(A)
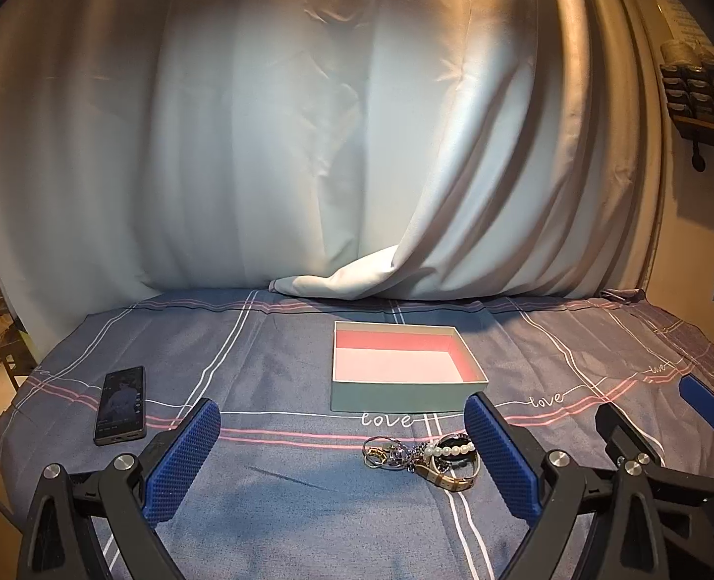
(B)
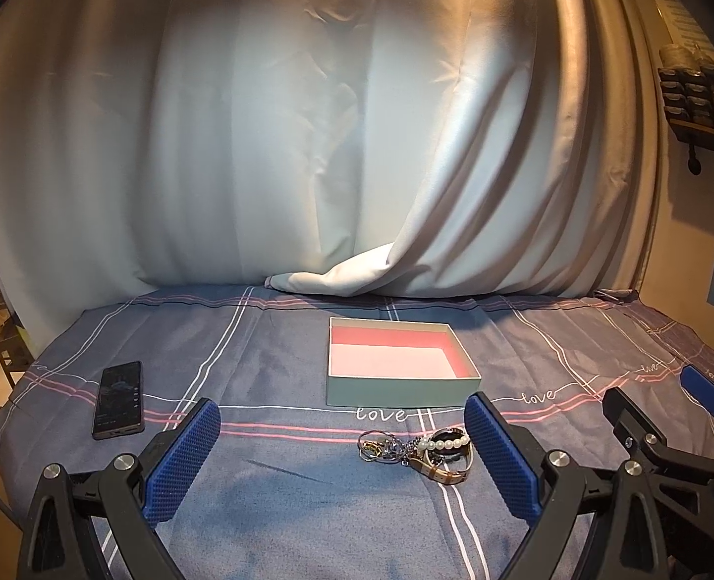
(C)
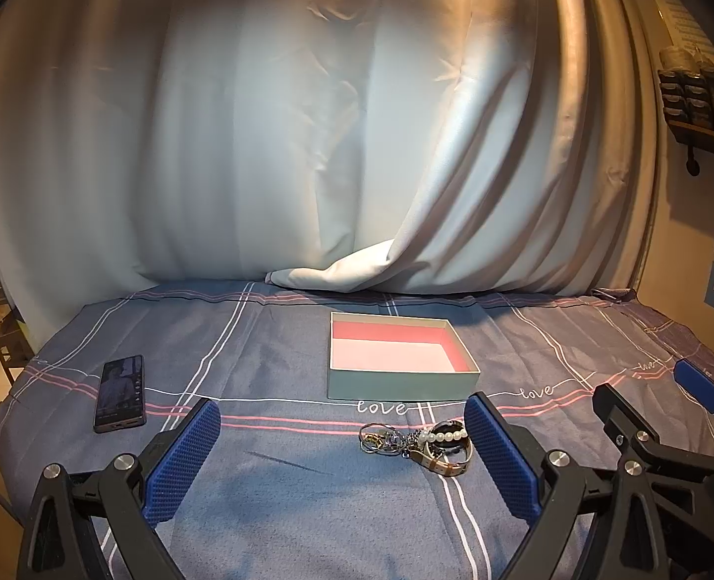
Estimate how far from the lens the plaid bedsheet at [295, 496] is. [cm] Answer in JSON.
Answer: {"value_cm": 22.9}
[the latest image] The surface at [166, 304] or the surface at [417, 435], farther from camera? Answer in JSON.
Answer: {"value": "surface at [166, 304]"}
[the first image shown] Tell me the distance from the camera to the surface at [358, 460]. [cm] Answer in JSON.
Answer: {"value_cm": 28.5}
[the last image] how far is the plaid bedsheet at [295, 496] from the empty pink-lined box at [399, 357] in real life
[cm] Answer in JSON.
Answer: {"value_cm": 28.9}
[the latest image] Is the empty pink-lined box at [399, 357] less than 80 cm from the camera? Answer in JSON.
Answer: {"value": true}
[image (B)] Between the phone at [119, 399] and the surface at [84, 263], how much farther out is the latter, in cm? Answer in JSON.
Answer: {"value_cm": 16.3}
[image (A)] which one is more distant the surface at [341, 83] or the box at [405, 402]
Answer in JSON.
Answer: {"value": "surface at [341, 83]"}
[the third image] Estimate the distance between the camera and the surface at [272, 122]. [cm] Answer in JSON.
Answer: {"value_cm": 46.2}
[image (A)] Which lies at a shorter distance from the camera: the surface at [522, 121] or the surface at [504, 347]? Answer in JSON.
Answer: {"value": "surface at [522, 121]"}
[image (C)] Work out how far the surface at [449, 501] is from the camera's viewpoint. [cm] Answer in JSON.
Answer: {"value_cm": 22.9}
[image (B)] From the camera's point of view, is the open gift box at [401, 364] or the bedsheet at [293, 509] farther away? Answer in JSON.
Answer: {"value": "open gift box"}
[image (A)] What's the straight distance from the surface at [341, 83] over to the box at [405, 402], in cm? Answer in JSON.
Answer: {"value_cm": 53.8}
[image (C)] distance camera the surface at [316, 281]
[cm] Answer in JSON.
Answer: {"value_cm": 60.7}
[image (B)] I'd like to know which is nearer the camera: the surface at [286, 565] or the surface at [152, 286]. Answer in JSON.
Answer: {"value": "surface at [286, 565]"}
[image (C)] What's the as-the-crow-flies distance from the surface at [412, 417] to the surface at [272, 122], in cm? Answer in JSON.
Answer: {"value_cm": 51.4}
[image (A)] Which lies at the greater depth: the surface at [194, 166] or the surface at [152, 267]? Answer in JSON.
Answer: {"value": "surface at [152, 267]"}
